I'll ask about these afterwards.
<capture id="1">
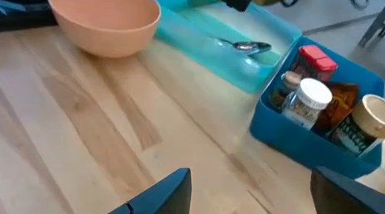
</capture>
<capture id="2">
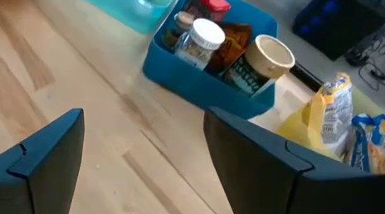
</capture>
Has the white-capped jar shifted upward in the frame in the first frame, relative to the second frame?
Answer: No
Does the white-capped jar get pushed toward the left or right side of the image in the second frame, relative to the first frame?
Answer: Left
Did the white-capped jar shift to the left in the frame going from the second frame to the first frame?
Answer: No
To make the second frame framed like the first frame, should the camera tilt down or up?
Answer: Up
